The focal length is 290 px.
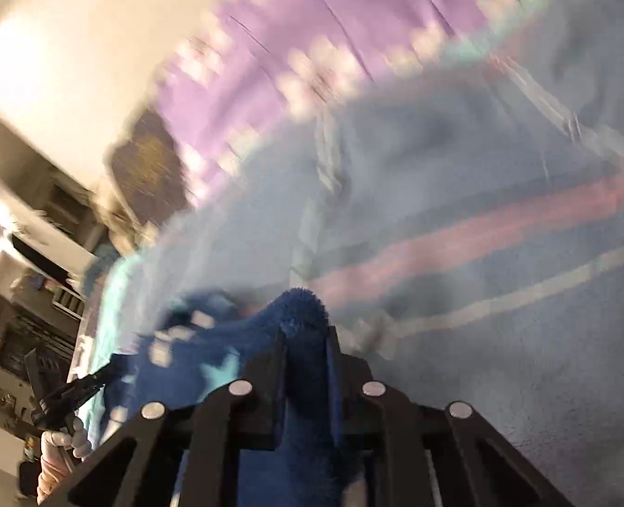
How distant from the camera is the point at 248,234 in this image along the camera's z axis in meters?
0.440

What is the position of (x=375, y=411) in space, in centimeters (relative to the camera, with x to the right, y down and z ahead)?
(1.9, 4.5, 7.1)

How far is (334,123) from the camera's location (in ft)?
1.379

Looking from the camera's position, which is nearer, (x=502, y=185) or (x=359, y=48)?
(x=502, y=185)

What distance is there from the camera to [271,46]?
645mm

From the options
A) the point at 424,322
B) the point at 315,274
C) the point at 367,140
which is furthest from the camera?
the point at 367,140

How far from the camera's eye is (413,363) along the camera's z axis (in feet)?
0.463

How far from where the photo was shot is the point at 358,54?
1.906ft

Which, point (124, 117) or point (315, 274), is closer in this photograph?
point (315, 274)

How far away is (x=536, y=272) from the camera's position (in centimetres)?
11.7

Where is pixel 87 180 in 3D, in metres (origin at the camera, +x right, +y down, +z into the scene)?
(-1.412, -0.478, 1.347)

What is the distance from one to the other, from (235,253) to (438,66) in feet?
1.606

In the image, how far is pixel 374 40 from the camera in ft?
1.793

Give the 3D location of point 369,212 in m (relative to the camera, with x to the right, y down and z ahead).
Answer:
(0.053, -0.038, 0.260)

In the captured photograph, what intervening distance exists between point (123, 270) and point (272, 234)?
0.691 meters

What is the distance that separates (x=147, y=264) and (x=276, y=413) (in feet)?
2.656

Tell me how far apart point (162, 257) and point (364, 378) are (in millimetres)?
762

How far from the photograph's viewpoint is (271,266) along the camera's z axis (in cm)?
31.3

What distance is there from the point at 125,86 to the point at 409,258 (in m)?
1.350

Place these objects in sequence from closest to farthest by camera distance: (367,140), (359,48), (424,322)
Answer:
(424,322)
(367,140)
(359,48)

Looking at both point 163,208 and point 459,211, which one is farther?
point 163,208

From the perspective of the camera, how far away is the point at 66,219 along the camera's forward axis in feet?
9.456

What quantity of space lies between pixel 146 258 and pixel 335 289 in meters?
0.749
